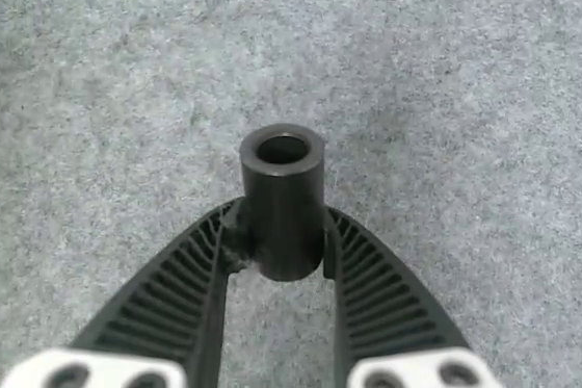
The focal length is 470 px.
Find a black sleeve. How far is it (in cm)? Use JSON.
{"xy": [284, 200], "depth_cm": 11.1}
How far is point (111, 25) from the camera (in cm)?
29.0
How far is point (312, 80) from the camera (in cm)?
27.4
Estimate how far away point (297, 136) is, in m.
0.120
